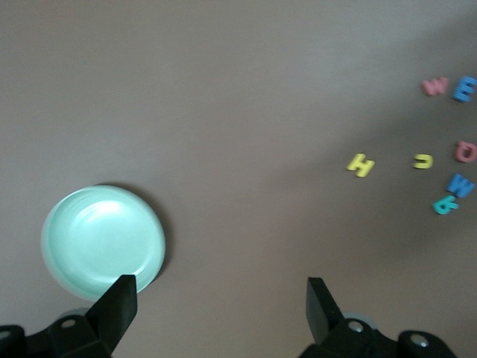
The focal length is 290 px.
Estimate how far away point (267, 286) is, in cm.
52.1
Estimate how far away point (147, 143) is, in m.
0.48
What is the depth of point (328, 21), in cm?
45.4
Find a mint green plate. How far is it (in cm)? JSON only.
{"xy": [101, 234], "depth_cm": 49.8}
